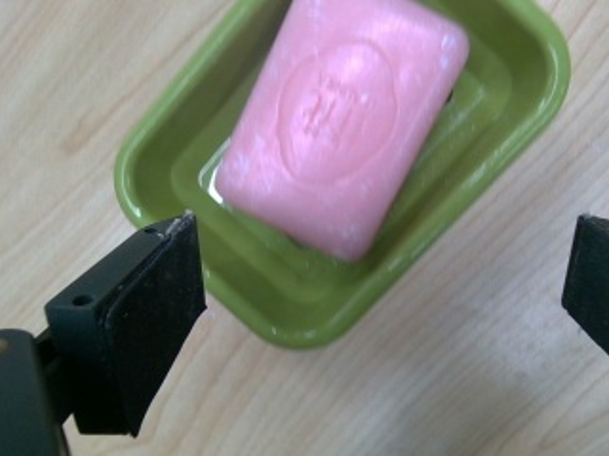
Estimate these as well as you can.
What is the true 3D distance from the green soap dish at (x=318, y=323) to point (x=381, y=215) (mm)? No need to be exact.
Answer: 41
I want to know how far the green soap dish at (x=318, y=323) is from the camera. Report lengths in mm. No need to be exact.
Answer: 133
i need the depth for point (x=195, y=268)
Report lengths in mm. No need to be exact.
Answer: 97
Let me check the distance from point (x=459, y=403) to point (x=387, y=63). Report lengths in mm. No need to be exact.
Answer: 135
What is the direct line distance between point (x=195, y=268) and point (x=429, y=44) (mm)? No need to be exact.
Answer: 85
Which is more close to camera, point (x=387, y=63) or point (x=56, y=111)?
Answer: point (x=387, y=63)
